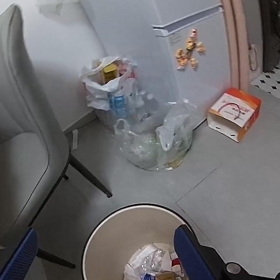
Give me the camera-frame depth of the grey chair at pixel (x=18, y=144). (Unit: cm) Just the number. 68.9
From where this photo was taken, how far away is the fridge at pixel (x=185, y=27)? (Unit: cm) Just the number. 71.6
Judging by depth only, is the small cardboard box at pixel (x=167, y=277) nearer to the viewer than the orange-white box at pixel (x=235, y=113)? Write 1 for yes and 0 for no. 1
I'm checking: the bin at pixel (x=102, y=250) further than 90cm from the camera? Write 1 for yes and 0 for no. 0
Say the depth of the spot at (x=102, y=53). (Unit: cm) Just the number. 114.6
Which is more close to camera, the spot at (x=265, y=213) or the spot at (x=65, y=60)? spot at (x=265, y=213)
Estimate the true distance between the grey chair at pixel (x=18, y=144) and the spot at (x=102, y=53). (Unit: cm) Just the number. 74.6
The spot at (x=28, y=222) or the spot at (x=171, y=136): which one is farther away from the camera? spot at (x=171, y=136)
